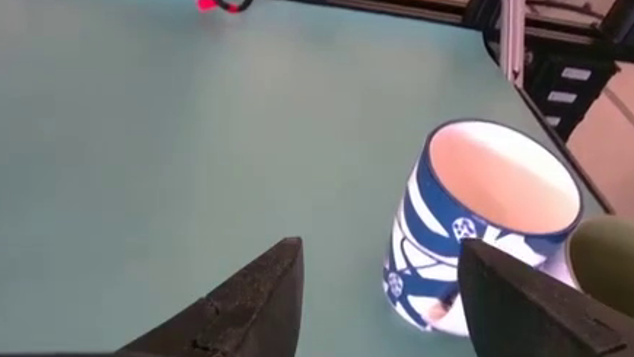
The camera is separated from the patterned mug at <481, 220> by 20.8 centimeters.
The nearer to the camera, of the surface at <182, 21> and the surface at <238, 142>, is the surface at <238, 142>.
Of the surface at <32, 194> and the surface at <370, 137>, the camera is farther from the surface at <370, 137>.
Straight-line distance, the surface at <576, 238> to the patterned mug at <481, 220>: 7.2 centimeters.
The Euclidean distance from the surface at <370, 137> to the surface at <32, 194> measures 25.0 centimeters.
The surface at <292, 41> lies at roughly 49.3 centimeters from the camera.
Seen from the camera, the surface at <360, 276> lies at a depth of 30.0 centimeters.
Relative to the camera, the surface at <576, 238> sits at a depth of 24.1 centimeters.
